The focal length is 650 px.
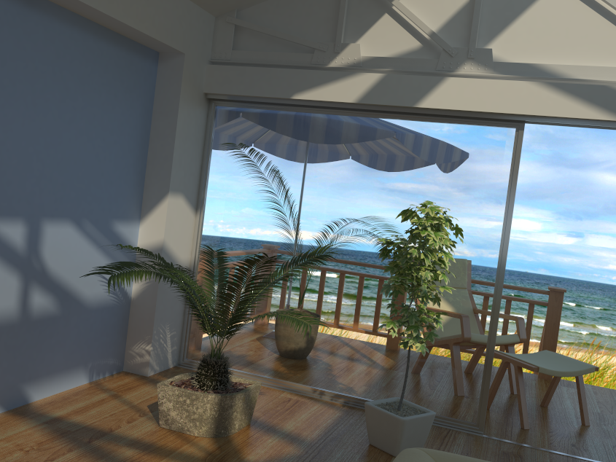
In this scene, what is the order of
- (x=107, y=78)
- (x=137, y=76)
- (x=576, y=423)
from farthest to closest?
1. (x=576, y=423)
2. (x=137, y=76)
3. (x=107, y=78)

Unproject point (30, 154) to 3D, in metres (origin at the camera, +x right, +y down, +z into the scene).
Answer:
(-1.46, -0.40, 3.40)

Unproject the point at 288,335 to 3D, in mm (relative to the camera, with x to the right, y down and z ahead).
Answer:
(-138, 731, 4529)

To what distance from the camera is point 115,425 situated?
11.4 feet

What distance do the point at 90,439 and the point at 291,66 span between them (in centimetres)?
268

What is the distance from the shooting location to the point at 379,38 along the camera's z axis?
4.28m

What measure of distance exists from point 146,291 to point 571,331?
7.70m

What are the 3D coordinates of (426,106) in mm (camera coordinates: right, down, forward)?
(752, -791, 4084)

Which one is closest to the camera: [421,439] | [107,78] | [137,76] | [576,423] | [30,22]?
[30,22]

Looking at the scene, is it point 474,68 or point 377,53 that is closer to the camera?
point 474,68

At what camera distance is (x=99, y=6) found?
3.46m

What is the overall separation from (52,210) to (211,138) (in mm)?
1433

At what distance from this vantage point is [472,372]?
162 inches

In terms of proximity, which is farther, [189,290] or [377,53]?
[377,53]

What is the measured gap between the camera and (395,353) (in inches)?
169

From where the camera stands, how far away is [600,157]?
9.86 metres

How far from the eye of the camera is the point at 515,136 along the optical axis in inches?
158

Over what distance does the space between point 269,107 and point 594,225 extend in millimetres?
7122

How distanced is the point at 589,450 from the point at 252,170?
112 inches

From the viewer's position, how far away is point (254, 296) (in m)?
3.77

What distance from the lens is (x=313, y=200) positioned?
176 inches

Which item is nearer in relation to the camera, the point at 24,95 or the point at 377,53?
the point at 24,95

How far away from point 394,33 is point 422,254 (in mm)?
1679
